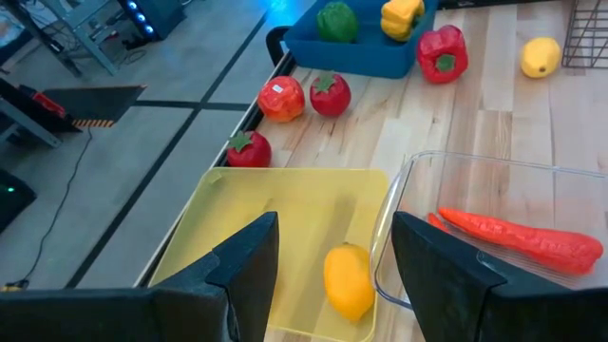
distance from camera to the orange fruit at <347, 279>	30.7 centimetres
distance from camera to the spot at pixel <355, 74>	57.9 centimetres
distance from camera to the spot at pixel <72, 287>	155.6 centimetres
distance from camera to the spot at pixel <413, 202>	39.3 centimetres
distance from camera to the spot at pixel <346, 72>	59.1 centimetres
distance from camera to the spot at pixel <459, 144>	42.6 centimetres
